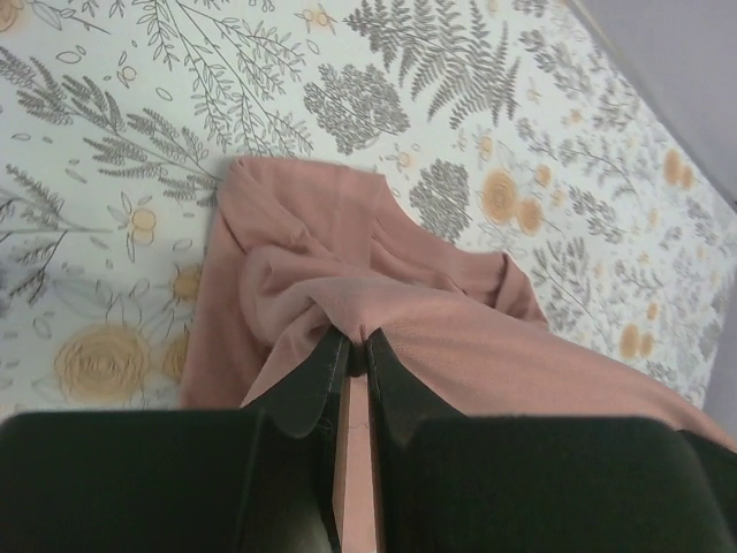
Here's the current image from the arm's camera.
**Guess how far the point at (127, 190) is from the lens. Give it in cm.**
21.1 centimeters.

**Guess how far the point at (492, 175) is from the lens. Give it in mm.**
343 millimeters.

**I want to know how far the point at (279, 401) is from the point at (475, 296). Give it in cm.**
27.9 centimeters.

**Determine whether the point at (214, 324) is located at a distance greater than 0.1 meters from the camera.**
Yes.

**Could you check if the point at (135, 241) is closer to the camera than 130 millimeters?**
No.

